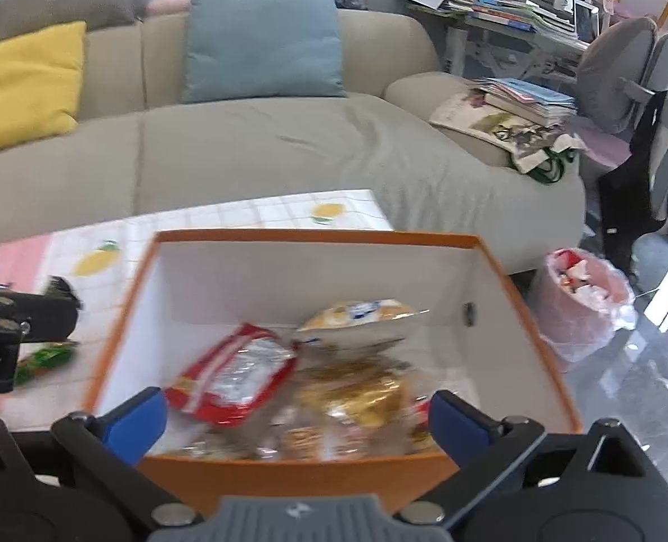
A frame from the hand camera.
[request] Compute the norm of the vector from the beige sofa at (x=250, y=150) to pixel (x=13, y=402). (Unit: inches) Tell me briefly.
[reply] 23 inches
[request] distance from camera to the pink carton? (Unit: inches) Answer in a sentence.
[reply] The camera can't see the pink carton from here.
[request] From where the camera sits, does the red pack lie nearer than pixel (x=538, y=73)?
[reply] yep
[request] Quick one: depth of pixel (x=350, y=310)? (Unit: inches) Tell me briefly.
[reply] Looks like 14 inches.
